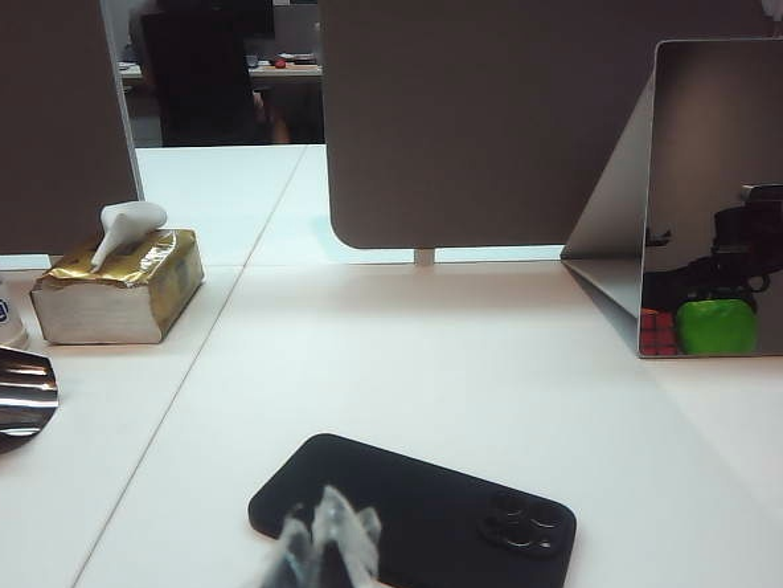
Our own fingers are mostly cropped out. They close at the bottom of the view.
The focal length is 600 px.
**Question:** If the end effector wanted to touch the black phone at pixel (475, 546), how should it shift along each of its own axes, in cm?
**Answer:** 5.9 cm right, then 16.0 cm down, then 14.0 cm forward

